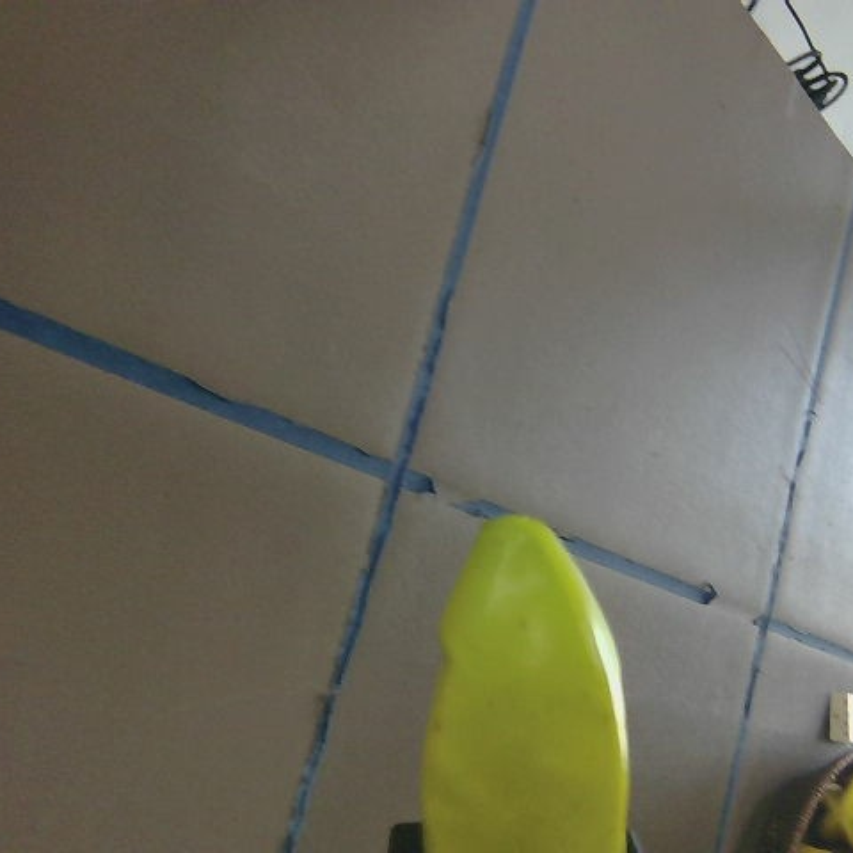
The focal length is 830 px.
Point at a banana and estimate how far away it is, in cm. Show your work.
Location: (528, 745)
Endpoints: (438, 685), (621, 685)
Size in the image = 621 - 438 = 183 px
Actual size ≈ 2.7 cm
Depth = focal length · actual size / size in the image = 830 · 2.7 / 183 = 12.2 cm
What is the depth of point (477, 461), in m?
0.488
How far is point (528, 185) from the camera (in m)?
0.502
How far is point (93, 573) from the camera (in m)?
0.342
